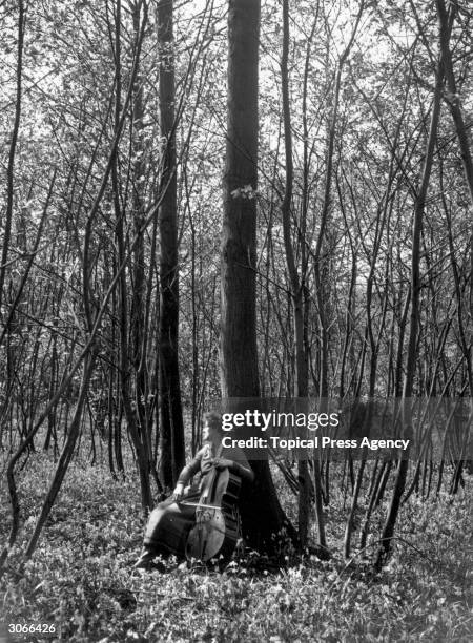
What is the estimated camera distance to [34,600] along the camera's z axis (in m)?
3.90

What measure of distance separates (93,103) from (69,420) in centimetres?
1780

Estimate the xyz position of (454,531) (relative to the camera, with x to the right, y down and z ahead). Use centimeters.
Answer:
(233, 224, 785)

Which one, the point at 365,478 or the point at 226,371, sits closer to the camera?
the point at 226,371

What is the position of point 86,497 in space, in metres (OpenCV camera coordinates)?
(-2.01, 2.36, 9.85)

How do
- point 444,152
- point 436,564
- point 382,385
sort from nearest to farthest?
point 436,564
point 444,152
point 382,385

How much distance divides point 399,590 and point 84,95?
17.3 feet

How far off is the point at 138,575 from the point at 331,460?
32.3 ft

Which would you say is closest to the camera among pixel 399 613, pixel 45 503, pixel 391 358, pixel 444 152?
pixel 45 503

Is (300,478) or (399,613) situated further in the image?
(300,478)

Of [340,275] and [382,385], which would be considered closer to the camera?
[340,275]

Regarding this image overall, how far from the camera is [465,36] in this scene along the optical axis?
587 centimetres

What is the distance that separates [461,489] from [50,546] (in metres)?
7.69

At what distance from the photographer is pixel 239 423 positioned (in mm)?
6520

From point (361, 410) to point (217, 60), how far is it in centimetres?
744

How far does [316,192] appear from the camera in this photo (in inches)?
398

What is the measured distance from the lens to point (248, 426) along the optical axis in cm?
655

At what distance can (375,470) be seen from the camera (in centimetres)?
855

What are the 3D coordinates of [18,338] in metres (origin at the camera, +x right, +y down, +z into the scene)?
(-3.11, 0.25, 10.49)

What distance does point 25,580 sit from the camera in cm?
393

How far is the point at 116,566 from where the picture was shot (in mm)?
5047

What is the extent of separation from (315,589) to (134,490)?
19.6ft

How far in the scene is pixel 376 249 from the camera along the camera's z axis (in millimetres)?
6922
